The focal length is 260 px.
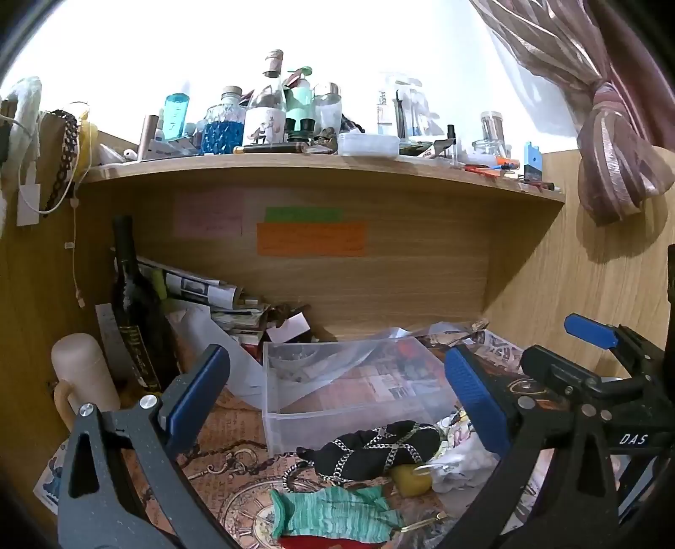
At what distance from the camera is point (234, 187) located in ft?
1.420

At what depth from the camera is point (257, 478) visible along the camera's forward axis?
0.693ft

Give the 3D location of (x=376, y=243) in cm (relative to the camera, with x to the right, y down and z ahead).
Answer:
(7.7, -5.9, 50.4)

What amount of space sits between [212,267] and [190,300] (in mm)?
129

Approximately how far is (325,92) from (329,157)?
17.2cm

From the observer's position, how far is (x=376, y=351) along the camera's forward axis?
1.457 feet

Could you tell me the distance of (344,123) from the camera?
0.363 meters

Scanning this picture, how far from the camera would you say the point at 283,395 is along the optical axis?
0.361 m

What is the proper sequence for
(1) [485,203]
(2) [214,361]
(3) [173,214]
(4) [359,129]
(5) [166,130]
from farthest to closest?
(1) [485,203] > (3) [173,214] > (4) [359,129] > (5) [166,130] > (2) [214,361]

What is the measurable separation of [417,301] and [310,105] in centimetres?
43.9

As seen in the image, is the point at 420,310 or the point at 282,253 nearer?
the point at 282,253

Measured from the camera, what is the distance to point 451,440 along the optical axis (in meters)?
0.217

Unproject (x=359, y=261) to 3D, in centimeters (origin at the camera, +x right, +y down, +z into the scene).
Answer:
(4.2, -2.4, 50.6)

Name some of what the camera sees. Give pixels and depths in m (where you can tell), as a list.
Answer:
- dark wine bottle [131,304]: 0.237 m
- pale mug [82,380]
- shelf [321,169]: 0.267 m
- clear plastic bin [274,406]

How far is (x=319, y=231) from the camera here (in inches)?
18.95

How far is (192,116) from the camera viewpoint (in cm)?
38.6

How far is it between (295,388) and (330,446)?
0.517 feet

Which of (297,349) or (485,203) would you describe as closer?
(297,349)
